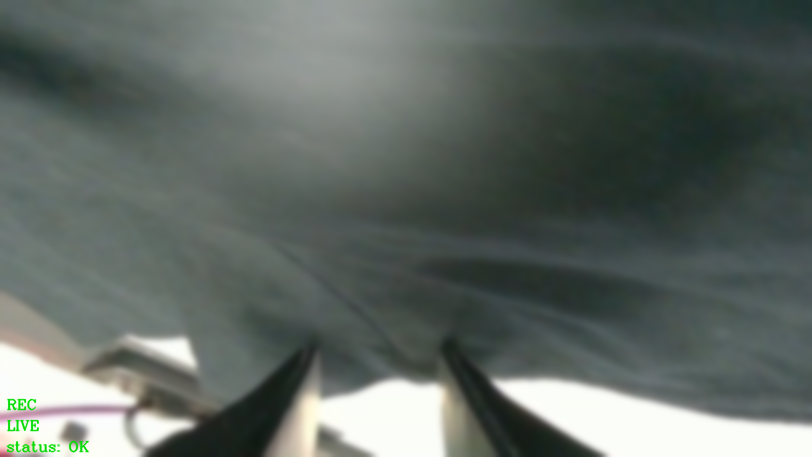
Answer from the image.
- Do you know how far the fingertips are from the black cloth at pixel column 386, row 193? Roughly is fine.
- About 65 mm
